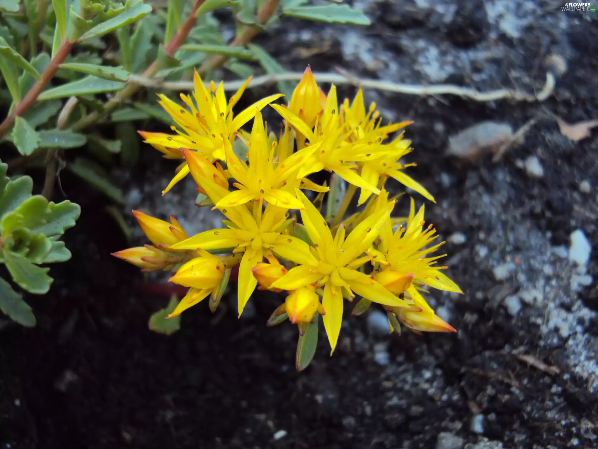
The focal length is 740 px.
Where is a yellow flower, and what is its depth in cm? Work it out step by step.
Pixel: (337, 265)
Edges: (302, 193), (331, 352)
Span in pixels = √((331 − 302)² + (352 − 193)²) = 162 px
Actual span ≈ 2.0 cm
Depth = focal length × actual span / span in pixels = 740 × 2.0 / 162 = 9.1 cm
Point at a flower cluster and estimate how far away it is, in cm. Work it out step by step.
Pixel: (282, 202)
Edges: (140, 132), (458, 288)
Span in pixels = √((458 − 140)² + (288 − 132)²) = 354 px
Actual span ≈ 4.4 cm
Depth = focal length × actual span / span in pixels = 740 × 4.4 / 354 = 9.2 cm
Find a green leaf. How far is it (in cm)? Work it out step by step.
Pixel: (82, 88)
Edges: (37, 97), (124, 82)
Span in pixels = √((124 − 37)² + (97 − 82)²) = 88 px
Actual span ≈ 1.2 cm
Depth = focal length × actual span / span in pixels = 740 × 1.2 / 88 = 10.1 cm
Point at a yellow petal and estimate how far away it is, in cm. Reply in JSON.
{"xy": [214, 240], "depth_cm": 9.0}
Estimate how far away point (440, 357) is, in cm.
11.7
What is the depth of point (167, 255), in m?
0.094
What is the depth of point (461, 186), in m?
0.128
